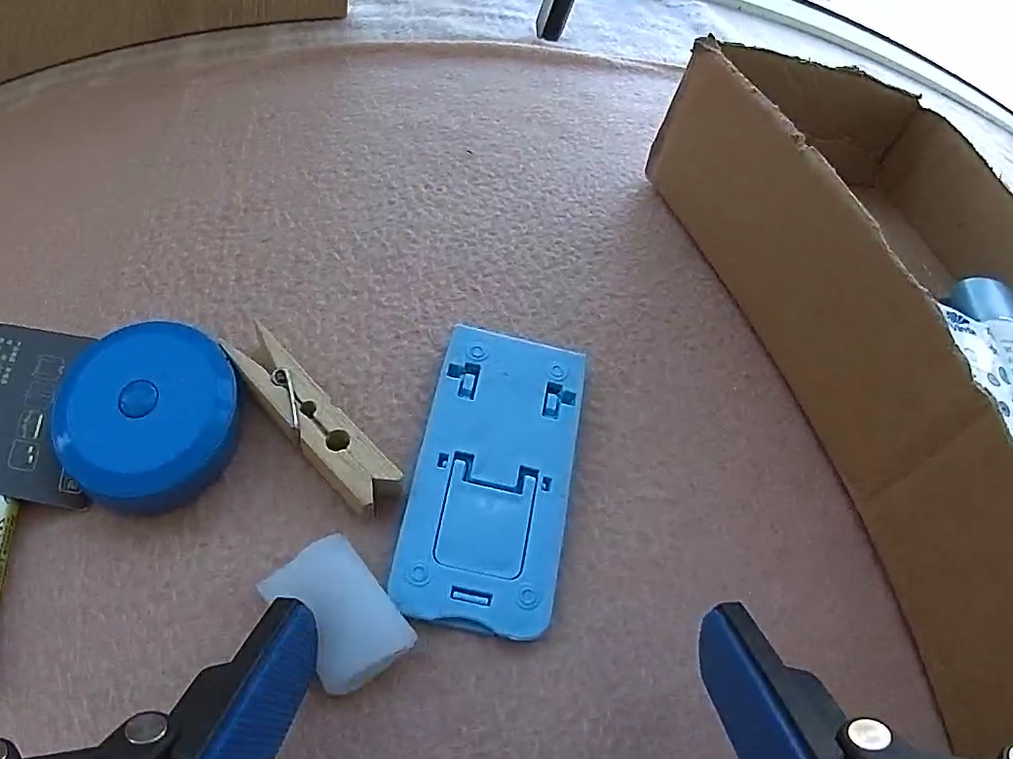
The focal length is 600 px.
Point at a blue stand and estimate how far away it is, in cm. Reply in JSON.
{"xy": [492, 476], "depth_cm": 14.2}
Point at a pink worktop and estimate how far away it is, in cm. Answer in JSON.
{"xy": [503, 162], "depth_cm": 21.0}
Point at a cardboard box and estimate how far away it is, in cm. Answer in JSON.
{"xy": [813, 281], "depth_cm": 15.4}
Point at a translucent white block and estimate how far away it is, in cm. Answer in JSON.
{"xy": [347, 605], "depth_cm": 11.8}
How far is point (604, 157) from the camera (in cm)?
22.4
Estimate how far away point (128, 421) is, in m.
0.121
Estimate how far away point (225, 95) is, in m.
0.210
